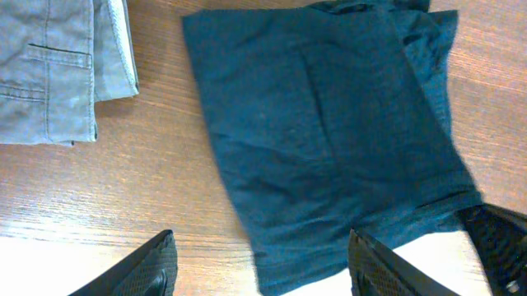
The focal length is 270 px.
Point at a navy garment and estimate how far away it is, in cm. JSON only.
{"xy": [321, 74], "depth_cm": 29.7}
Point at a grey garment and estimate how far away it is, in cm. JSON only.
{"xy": [68, 66], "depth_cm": 22.5}
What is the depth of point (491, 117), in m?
0.35
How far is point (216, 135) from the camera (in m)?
0.29
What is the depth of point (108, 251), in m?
0.30
